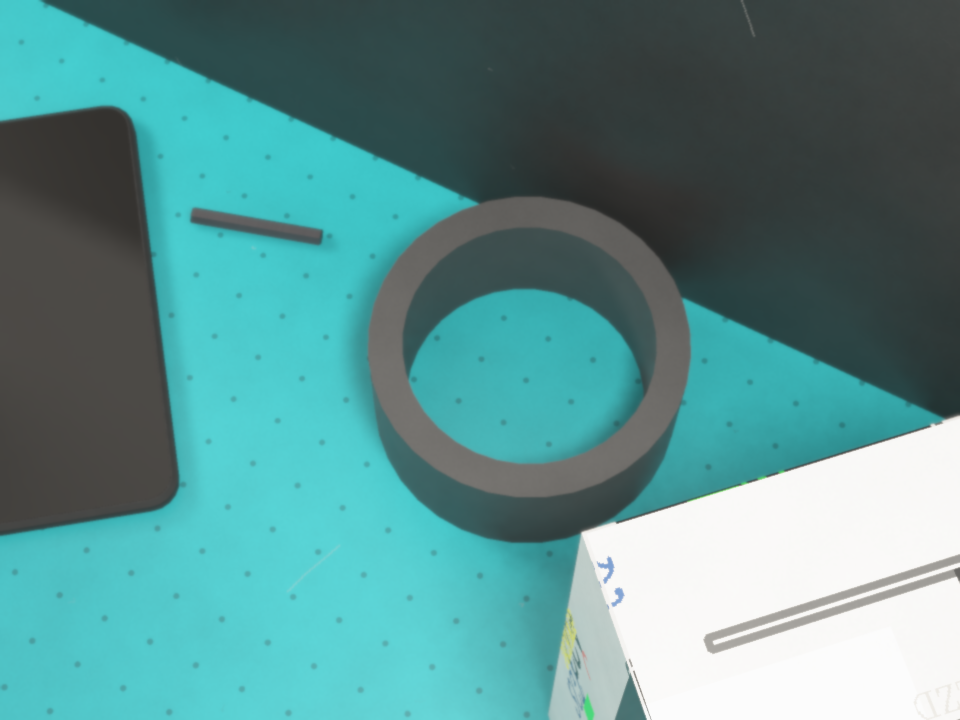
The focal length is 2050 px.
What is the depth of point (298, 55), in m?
0.646
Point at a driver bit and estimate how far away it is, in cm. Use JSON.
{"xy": [256, 226], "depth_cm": 67.0}
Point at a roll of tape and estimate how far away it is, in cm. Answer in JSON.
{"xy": [540, 261], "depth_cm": 64.7}
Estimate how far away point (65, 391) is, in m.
0.646
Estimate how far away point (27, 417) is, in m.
0.643
